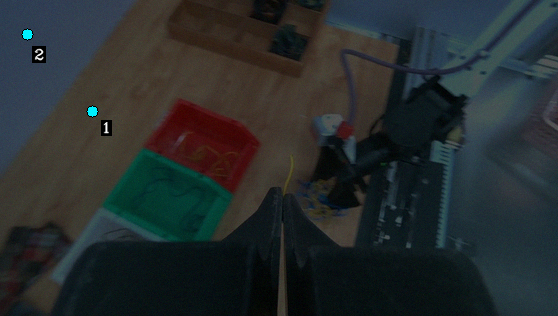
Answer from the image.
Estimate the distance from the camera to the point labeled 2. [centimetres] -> ~53.0 cm
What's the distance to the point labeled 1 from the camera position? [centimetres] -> ~62.3 cm
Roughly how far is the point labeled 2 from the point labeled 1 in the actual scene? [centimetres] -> ~16.9 cm
